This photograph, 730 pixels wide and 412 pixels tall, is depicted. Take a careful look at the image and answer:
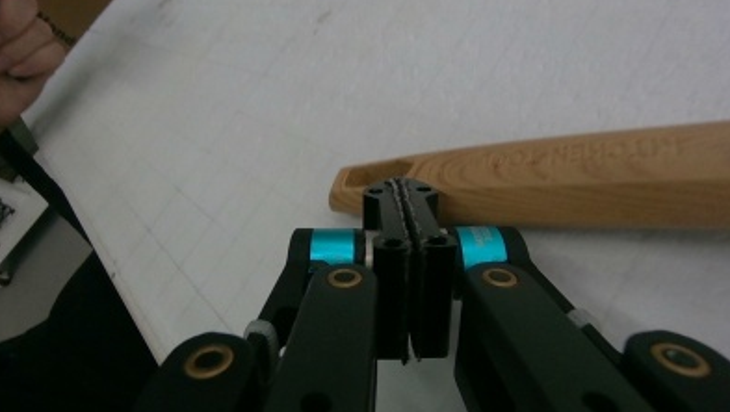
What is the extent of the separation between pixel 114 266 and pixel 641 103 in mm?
219

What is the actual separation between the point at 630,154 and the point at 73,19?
2.04 metres

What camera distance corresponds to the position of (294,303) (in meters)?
0.07

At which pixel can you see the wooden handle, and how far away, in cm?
(556, 175), 8.4 cm

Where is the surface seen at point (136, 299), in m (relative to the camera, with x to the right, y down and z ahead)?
(-0.098, 0.040, 0.171)

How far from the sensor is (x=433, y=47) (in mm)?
152

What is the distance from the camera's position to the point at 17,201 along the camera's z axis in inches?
69.81

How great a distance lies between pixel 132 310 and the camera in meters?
0.17

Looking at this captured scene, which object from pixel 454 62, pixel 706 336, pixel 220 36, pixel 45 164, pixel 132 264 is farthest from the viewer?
pixel 45 164

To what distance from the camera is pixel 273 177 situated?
0.16 meters

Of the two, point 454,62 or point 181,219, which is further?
point 181,219

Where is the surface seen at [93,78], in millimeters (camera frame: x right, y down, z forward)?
(-247, -116, 357)

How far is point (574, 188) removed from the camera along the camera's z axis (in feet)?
0.29

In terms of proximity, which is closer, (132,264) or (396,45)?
(396,45)

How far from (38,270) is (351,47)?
1.94 m

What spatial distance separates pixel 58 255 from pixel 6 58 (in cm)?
161.5

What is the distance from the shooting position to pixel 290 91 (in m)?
0.19

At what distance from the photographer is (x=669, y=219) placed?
0.274ft
